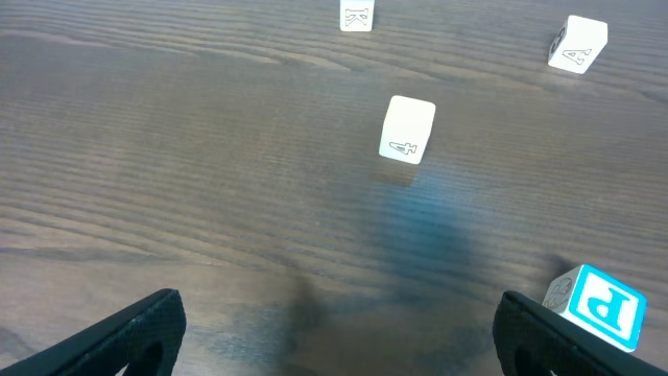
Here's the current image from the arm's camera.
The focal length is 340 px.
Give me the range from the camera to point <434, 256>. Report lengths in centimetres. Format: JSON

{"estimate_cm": 19.9}

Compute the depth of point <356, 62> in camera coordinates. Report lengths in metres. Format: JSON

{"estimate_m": 0.291}

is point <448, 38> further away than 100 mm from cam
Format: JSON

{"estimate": true}

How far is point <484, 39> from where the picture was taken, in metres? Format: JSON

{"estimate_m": 0.311}

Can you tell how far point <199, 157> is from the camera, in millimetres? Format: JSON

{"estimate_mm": 236}

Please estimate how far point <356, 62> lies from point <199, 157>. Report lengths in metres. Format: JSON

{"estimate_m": 0.152}

